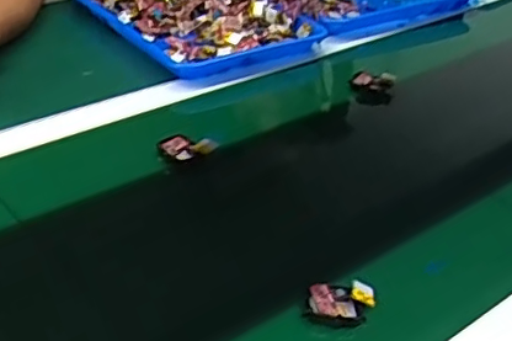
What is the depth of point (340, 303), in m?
0.54
